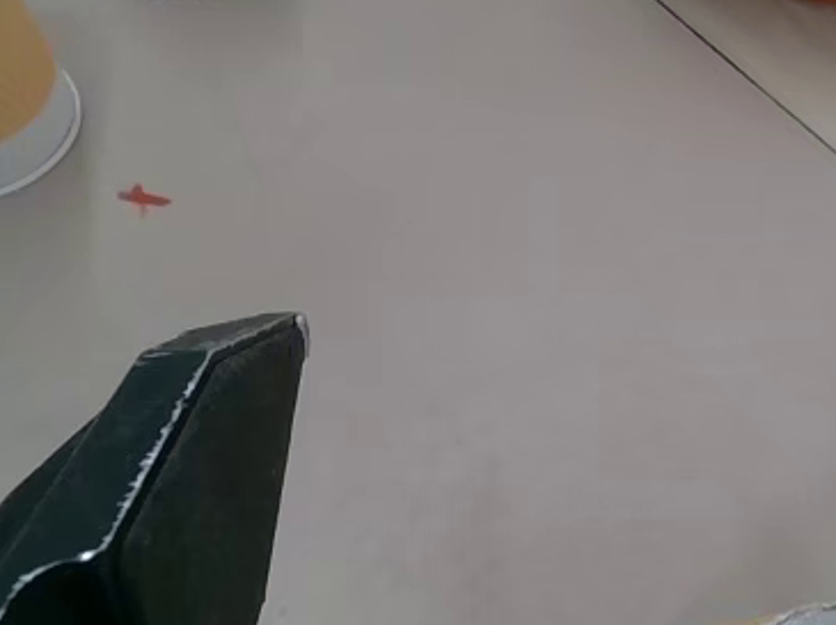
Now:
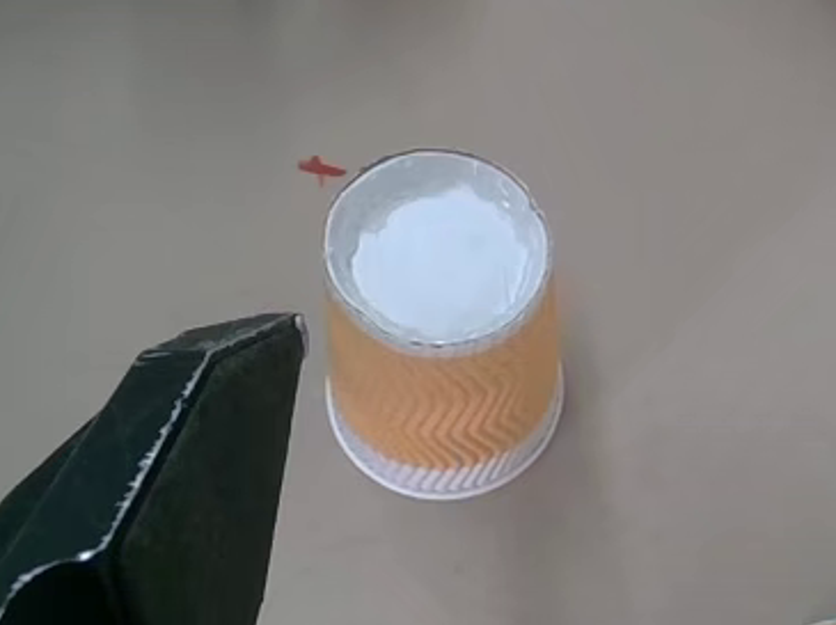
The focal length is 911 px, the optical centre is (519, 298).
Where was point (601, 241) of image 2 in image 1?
[440, 266]
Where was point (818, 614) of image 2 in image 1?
out of view
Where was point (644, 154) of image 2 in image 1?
[485, 179]
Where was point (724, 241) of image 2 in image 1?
[566, 263]
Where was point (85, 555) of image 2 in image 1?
on the gripper
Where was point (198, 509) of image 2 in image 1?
on the gripper
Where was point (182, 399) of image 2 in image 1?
on the gripper
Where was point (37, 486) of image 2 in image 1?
on the gripper
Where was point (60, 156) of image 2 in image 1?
out of view
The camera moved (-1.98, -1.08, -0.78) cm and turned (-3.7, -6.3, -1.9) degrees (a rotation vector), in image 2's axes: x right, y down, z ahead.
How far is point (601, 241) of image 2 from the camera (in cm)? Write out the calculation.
Same point in image 1: (440, 266)
Lens distortion: small
Corrected for the turn = (440, 266) rotated by (3.7, 6.3, 1.9) degrees = (542, 206)
Shift in x = 542 - 601 = -59 px
Pixels from centre = 542 - 519 = 23 px
Depth = (focal length * move right - pixels from centre * move ahead) / shift = (911 * (-1.98) - 23 * (-0.78)) / (-59) = (-1803.78 - (-17.94)) / (-59) = -1785.84 / (-59) = 30.3 cm
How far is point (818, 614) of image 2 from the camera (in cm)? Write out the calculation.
Same point in image 1: out of view, so can't triangulate
Depth by eye ≈ 25.5 cm
